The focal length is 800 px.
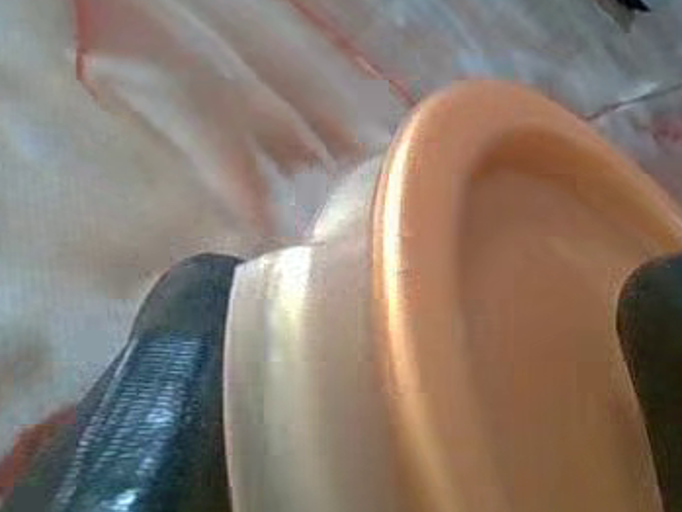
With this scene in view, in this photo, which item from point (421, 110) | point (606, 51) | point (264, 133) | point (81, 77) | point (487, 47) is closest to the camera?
point (421, 110)

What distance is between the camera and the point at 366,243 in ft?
0.251

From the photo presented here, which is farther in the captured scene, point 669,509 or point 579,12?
point 579,12

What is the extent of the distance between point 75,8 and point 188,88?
25 millimetres

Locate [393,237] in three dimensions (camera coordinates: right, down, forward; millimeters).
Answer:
(5, -2, 75)

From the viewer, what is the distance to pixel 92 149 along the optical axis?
0.441 ft

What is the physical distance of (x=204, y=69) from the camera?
16.6 cm

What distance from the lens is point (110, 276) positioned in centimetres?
12.2

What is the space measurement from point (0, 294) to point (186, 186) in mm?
43

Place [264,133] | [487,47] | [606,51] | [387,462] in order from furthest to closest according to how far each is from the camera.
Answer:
[606,51]
[487,47]
[264,133]
[387,462]

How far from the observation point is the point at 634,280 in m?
0.092

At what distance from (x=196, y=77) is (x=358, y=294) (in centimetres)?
10.4

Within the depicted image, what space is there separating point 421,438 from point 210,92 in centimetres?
11.6

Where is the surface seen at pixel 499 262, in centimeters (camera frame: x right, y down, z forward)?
(2.1, 0.1, 10.5)

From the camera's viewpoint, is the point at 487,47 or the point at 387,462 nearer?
the point at 387,462

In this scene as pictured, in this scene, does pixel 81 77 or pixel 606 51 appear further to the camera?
pixel 606 51

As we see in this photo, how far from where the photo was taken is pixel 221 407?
0.070 metres

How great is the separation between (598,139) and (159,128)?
0.079 meters

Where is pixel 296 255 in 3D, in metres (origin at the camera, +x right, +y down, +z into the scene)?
(-0.005, 0.000, 0.084)

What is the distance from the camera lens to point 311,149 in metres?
0.176

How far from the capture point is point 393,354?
0.066 metres

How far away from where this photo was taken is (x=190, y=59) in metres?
0.165
